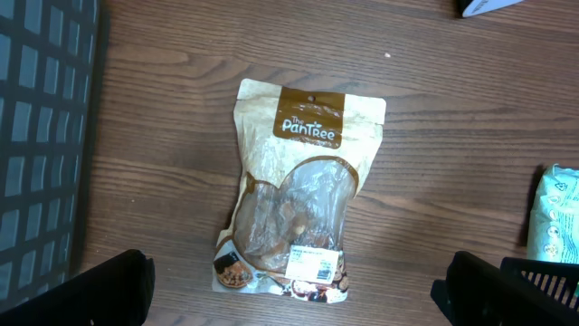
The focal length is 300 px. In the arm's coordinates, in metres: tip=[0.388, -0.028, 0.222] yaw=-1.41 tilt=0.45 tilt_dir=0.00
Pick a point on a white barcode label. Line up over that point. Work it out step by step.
White barcode label: at (312, 263)
Where the gripper would land: (276, 195)
Error right in the image ~ 0.036 m
Error up in the image ~ -0.068 m
Image right, in the arm's axes = (cos(yaw), sin(yaw)) = (cos(-1.41), sin(-1.41)) = (0.160, -0.987)
Image up, in the arm's axes = (-sin(yaw), cos(yaw)) = (0.987, 0.160)
Move = error right * image right + error up * image up = 0.036 * (0.160, -0.987) + (-0.068) * (0.987, 0.160) = (-0.061, -0.046) m
New position = tip + move = (0.388, -0.028) + (-0.061, -0.046) = (0.327, -0.074) m
Length of the move = sqrt((-0.061)**2 + (-0.046)**2) = 0.076 m
Lined up to begin with (within 0.02 m)? 0.076 >= 0.02, so no
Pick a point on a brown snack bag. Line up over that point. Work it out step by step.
Brown snack bag: at (310, 131)
Where the gripper would land: (276, 195)
Error right in the image ~ 0.034 m
Error up in the image ~ 0.064 m
Image right, in the arm's axes = (cos(yaw), sin(yaw)) = (cos(-1.41), sin(-1.41)) = (0.160, -0.987)
Image up, in the arm's axes = (-sin(yaw), cos(yaw)) = (0.987, 0.160)
Move = error right * image right + error up * image up = 0.034 * (0.160, -0.987) + 0.064 * (0.987, 0.160) = (0.069, -0.023) m
New position = tip + move = (0.388, -0.028) + (0.069, -0.023) = (0.457, -0.051) m
Length of the move = sqrt(0.069**2 + (-0.023)**2) = 0.073 m
Lined up to begin with (within 0.02 m)? 0.073 >= 0.02, so no
